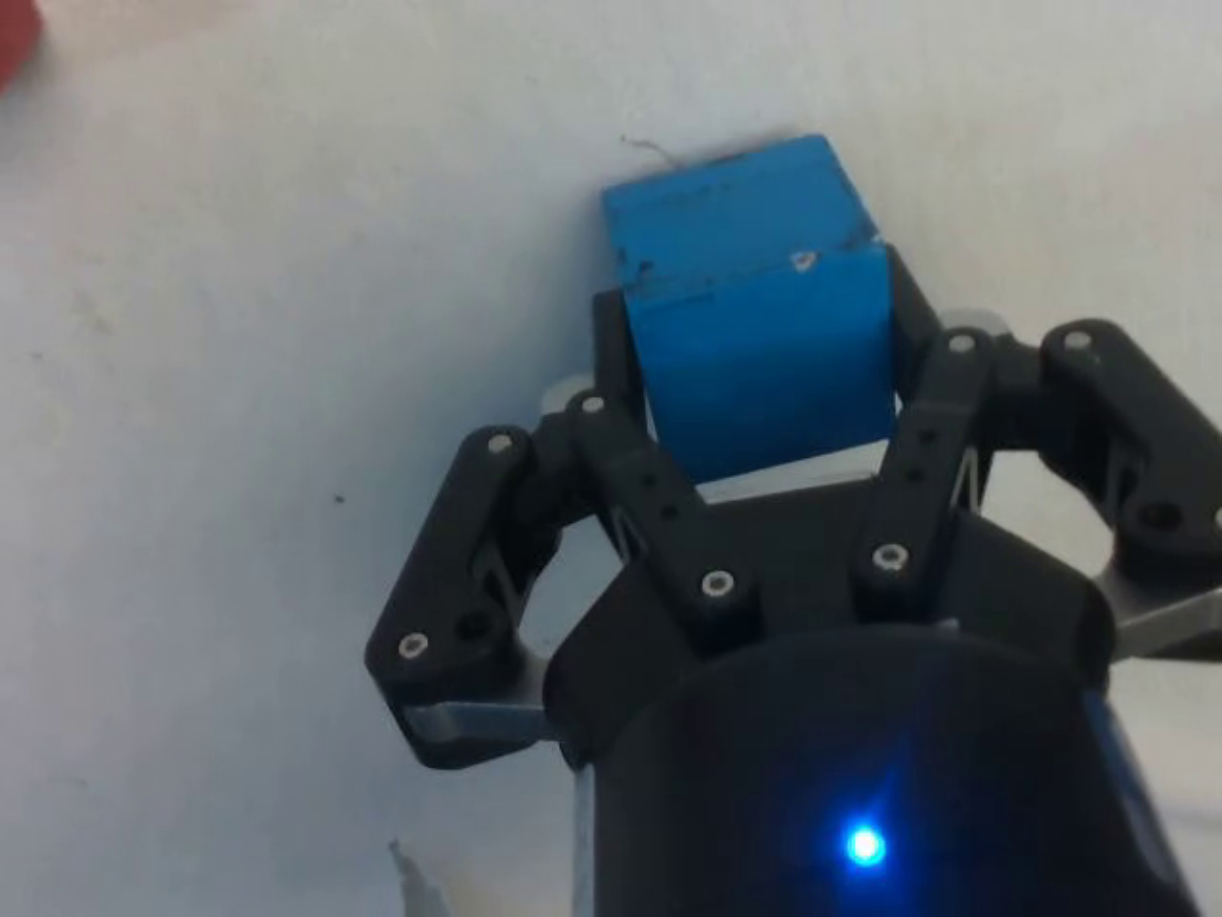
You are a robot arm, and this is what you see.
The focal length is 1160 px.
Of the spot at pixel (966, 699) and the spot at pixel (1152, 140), the spot at pixel (966, 699) is higher.
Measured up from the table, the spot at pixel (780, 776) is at 18.0 cm.
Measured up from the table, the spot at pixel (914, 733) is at 17.9 cm.
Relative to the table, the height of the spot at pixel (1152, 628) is 15.4 cm.
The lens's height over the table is 24.4 cm.
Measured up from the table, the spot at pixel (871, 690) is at 17.2 cm.
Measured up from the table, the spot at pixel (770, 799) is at 18.2 cm.
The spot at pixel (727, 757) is 17.5 cm above the table.
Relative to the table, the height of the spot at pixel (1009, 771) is 18.4 cm.
